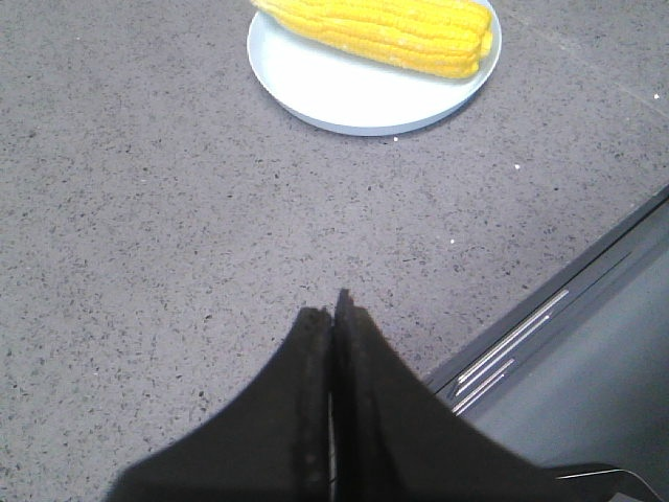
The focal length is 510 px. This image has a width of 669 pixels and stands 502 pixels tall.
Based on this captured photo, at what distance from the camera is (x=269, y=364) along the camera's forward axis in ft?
0.30

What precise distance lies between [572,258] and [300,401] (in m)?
0.26

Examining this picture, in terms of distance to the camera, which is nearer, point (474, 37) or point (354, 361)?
point (354, 361)

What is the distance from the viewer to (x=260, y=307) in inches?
11.35

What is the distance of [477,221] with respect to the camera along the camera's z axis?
310mm

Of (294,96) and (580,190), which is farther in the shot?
(294,96)

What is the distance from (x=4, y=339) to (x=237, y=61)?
0.24m

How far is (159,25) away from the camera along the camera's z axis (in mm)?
426

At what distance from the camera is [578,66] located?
37.3cm

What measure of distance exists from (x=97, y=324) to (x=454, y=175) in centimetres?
23.0

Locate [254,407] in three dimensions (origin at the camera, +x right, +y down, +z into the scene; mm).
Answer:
(-12, 27, 76)

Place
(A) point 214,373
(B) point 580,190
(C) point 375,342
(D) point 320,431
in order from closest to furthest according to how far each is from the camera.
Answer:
1. (D) point 320,431
2. (C) point 375,342
3. (A) point 214,373
4. (B) point 580,190

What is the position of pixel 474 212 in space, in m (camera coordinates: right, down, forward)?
(0.085, -0.009, 0.313)

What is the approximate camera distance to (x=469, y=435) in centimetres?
7.1

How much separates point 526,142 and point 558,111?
38 mm

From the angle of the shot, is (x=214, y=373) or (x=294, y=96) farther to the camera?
(x=294, y=96)

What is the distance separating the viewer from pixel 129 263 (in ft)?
1.01

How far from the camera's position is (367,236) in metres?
0.31

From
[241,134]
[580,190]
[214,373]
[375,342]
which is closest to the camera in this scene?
[375,342]

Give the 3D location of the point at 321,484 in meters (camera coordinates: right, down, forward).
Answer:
(-0.002, 0.032, 0.065)

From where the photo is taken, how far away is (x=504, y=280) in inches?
11.39

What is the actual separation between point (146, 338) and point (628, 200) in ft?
0.96

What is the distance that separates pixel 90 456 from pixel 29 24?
1.198 feet
